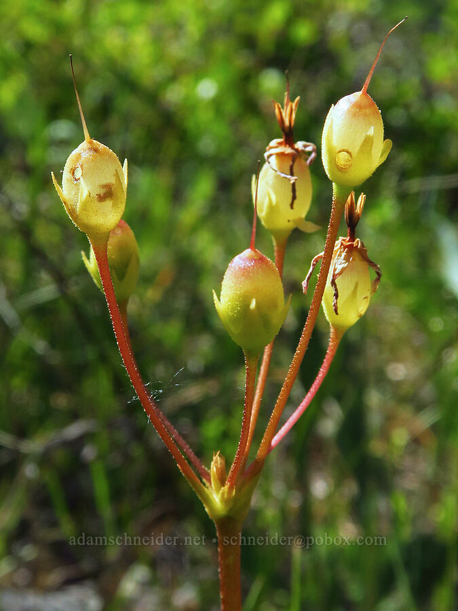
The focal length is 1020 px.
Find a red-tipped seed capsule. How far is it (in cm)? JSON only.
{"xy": [354, 136], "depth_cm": 7.4}
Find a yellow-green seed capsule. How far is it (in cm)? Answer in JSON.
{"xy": [93, 187], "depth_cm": 7.3}
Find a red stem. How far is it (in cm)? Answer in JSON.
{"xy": [308, 326], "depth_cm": 7.6}
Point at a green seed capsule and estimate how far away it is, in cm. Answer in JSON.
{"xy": [251, 301], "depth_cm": 7.5}
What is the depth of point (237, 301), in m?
0.075
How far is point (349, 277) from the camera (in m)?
0.081
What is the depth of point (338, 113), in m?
0.074
